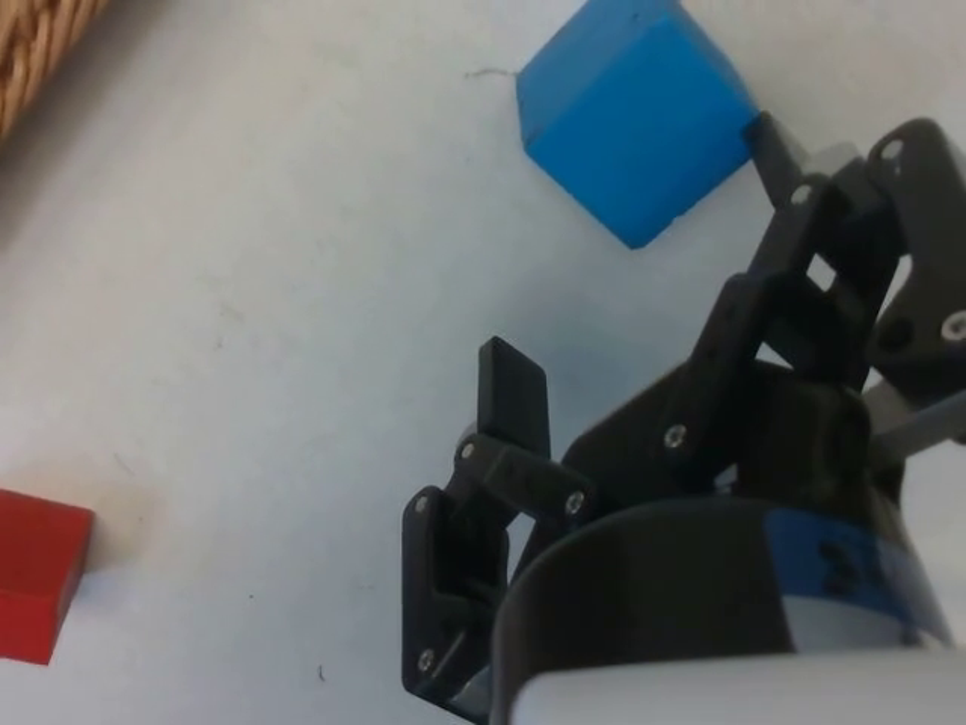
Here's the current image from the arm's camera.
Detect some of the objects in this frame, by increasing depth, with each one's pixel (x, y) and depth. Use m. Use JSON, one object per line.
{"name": "wicker basket", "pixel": [35, 35], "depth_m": 0.218}
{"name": "blue cube", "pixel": [630, 107], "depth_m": 0.242}
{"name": "red block", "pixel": [44, 544], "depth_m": 0.391}

